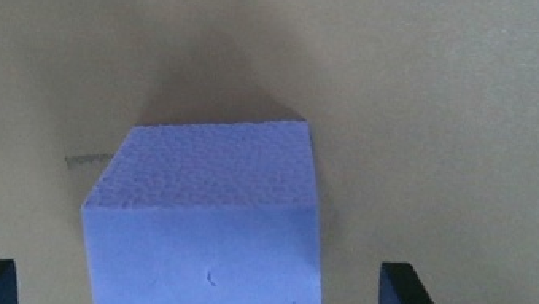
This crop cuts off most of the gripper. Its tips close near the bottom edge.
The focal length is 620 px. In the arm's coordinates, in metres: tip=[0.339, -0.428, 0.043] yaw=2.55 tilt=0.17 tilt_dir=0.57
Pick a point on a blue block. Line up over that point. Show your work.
Blue block: at (202, 233)
Where the gripper would land: (198, 297)
Offset right in the image ≈ 0.003 m
Offset up in the image ≈ 0.026 m
Image right, in the arm's axes = (cos(yaw), sin(yaw)) = (cos(2.55), sin(2.55)) = (-0.830, 0.558)
Image up, in the arm's axes = (-sin(yaw), cos(yaw)) = (-0.558, -0.830)
Move = offset right × image right + offset up × image up = 0.003 × (-0.830, 0.558) + 0.026 × (-0.558, -0.830) = (-0.017, -0.020) m
Target = tip + move = (0.339, -0.428) + (-0.017, -0.020) = (0.322, -0.448) m
Distance to move = √((-0.017)² + (-0.020)²) = 0.026 m
Already lined up (within 0.02 m)? 0.026 ≥ 0.02, so no
